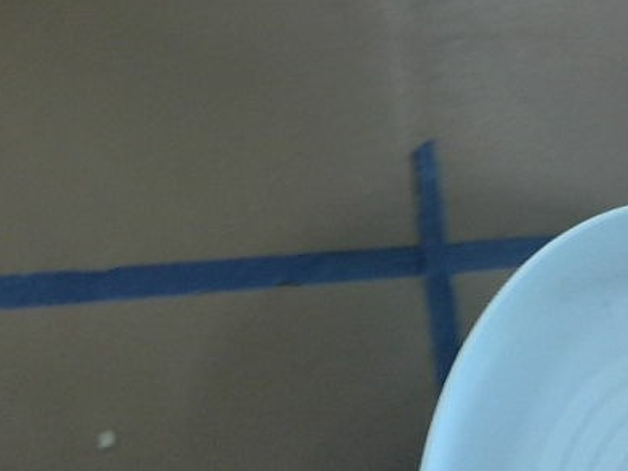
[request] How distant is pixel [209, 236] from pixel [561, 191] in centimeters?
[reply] My estimate is 12.2 cm.
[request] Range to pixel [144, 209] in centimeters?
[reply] Estimated at 23.2 cm.
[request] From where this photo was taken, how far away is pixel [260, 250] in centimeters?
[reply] About 23.3 cm.
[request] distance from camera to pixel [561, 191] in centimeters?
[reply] The depth is 25.6 cm.
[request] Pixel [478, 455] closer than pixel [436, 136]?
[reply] yes
